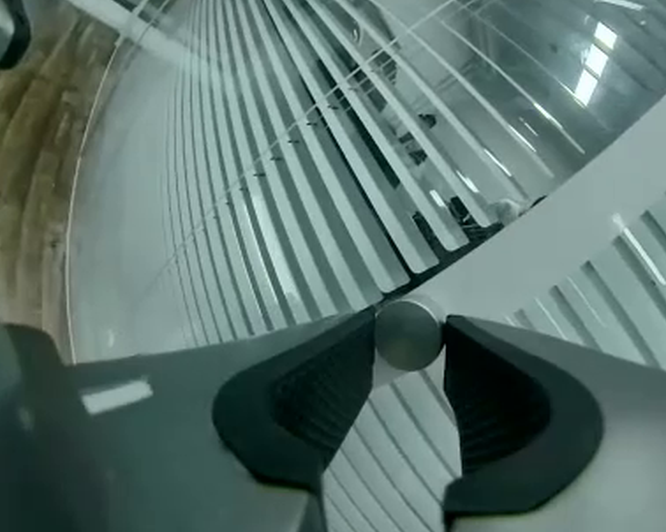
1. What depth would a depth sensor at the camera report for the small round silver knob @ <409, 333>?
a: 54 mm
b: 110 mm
b: 110 mm
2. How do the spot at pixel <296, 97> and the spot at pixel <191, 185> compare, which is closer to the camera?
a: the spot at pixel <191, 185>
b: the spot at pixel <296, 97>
b: the spot at pixel <296, 97>
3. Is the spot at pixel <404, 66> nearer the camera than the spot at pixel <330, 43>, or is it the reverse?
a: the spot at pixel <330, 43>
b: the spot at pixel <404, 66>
b: the spot at pixel <404, 66>
